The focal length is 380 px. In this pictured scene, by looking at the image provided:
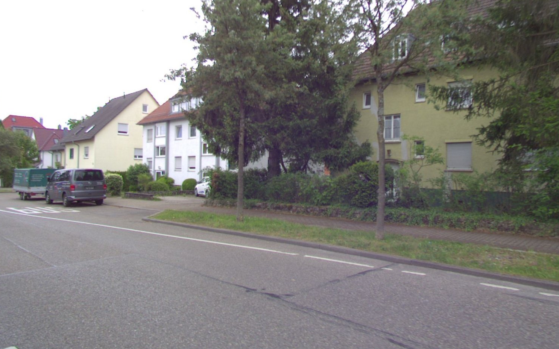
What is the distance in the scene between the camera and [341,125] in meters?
19.7

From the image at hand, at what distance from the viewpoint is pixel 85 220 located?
44.3 ft

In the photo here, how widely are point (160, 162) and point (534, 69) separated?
3119cm

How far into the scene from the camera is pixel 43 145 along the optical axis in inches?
2806

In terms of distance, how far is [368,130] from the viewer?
68.4ft

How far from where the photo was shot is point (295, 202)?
14.6m

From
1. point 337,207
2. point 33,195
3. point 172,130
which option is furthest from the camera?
point 172,130

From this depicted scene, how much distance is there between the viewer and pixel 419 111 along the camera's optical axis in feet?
61.9

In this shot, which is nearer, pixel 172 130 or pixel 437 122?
pixel 437 122

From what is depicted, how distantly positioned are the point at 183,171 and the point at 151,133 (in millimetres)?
7257

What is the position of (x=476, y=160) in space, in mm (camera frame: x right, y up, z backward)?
(8932, 612, -17044)

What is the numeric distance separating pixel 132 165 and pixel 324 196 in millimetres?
36465

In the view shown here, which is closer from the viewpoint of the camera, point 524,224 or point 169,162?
point 524,224

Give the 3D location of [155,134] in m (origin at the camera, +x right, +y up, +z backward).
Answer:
(-11.98, 3.74, -36.17)

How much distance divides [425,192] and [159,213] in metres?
10.2

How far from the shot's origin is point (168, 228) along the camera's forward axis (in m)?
11.5

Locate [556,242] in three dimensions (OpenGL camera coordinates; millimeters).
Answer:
(5969, -1412, -8143)

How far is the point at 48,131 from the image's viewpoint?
2915 inches

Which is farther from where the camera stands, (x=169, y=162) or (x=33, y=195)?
(x=169, y=162)

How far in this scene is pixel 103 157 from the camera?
41.8 m

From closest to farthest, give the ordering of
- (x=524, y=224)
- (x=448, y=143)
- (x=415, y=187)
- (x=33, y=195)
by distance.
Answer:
(x=524, y=224)
(x=415, y=187)
(x=448, y=143)
(x=33, y=195)

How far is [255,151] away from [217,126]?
13.0ft

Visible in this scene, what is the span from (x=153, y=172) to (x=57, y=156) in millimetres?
35887
